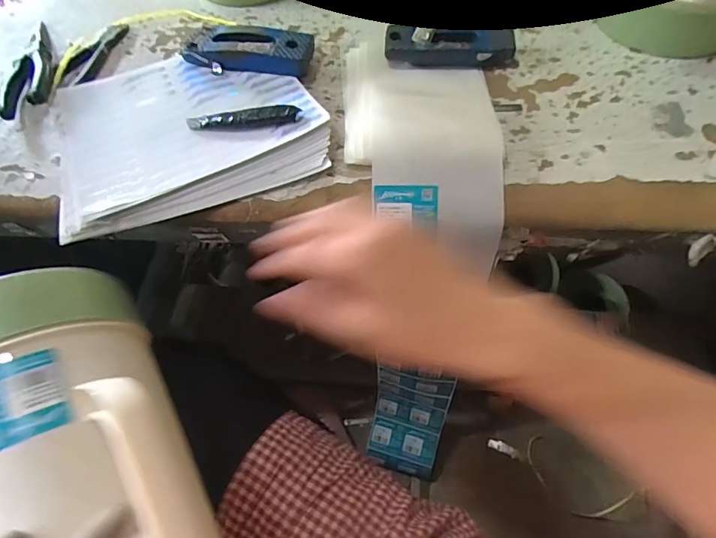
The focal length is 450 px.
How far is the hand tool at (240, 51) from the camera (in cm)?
49.2
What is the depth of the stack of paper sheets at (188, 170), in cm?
44.4
